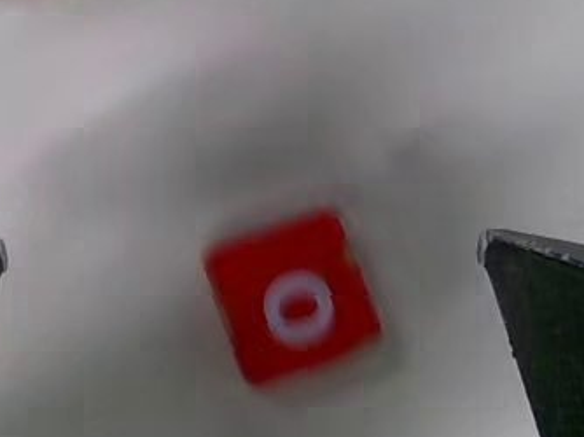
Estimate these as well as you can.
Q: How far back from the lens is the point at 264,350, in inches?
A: 5.6 in
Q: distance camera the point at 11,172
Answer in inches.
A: 6.0 in
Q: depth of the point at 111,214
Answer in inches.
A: 6.1 in
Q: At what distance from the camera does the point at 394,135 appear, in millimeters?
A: 167 mm
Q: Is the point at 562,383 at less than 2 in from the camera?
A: no
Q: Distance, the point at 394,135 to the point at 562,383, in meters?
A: 0.088 m
